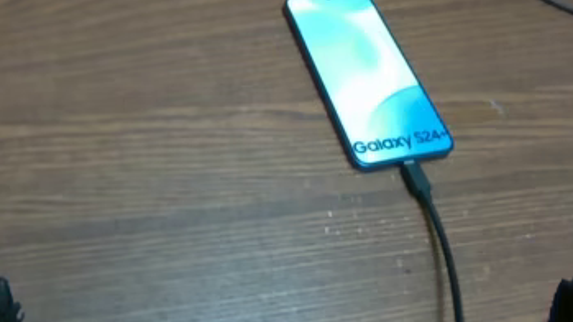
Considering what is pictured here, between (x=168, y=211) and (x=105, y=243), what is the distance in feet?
0.12

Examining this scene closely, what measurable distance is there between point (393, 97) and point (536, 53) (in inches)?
6.47

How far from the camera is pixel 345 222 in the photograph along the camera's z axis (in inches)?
12.54

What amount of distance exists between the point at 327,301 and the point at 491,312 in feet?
0.31

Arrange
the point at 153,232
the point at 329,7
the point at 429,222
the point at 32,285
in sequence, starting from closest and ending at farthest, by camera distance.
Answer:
1. the point at 32,285
2. the point at 153,232
3. the point at 429,222
4. the point at 329,7

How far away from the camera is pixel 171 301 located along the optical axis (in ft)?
0.89

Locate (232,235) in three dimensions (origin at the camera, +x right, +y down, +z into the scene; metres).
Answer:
(-0.030, 0.041, 0.299)

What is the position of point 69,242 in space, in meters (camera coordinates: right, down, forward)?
(-0.112, 0.042, 0.276)

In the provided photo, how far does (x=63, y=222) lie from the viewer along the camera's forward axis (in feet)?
0.92

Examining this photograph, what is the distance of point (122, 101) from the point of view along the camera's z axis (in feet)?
1.08

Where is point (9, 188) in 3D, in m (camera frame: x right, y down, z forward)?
(-0.149, 0.014, 0.284)

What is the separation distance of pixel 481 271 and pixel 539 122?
0.14m

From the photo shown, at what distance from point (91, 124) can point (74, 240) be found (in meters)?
0.07

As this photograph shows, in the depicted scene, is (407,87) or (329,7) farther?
(329,7)

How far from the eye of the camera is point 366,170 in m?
0.34

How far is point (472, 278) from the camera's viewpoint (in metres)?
0.32

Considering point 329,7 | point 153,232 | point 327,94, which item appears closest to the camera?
point 153,232

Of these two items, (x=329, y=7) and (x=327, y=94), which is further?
(x=329, y=7)

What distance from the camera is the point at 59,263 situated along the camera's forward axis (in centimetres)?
27.0

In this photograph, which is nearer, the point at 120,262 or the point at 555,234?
the point at 120,262

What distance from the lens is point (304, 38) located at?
15.23 inches

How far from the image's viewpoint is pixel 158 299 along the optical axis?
10.68 inches

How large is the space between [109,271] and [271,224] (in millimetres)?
91
